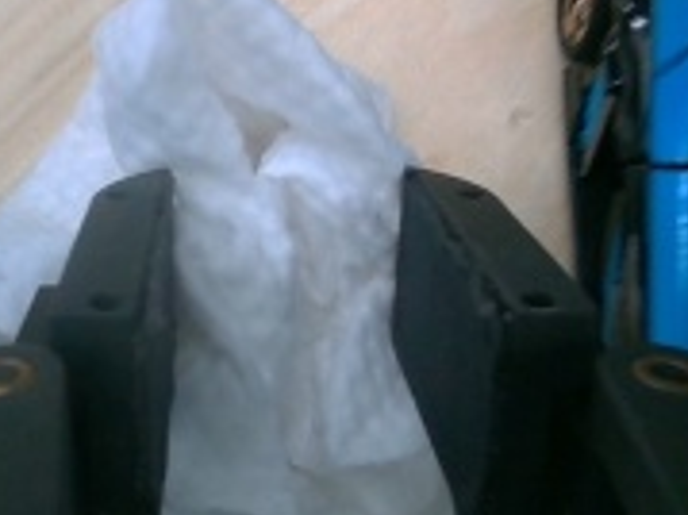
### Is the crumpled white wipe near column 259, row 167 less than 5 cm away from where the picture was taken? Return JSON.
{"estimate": false}

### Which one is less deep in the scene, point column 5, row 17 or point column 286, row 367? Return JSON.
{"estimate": "point column 286, row 367"}

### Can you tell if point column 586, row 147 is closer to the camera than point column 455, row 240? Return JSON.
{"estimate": false}

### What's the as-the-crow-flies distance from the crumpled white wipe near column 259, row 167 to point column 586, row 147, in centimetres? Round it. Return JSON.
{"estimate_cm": 5}

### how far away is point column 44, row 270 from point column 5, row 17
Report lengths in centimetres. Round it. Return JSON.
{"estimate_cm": 6}

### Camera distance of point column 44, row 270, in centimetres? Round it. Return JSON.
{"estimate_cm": 9}

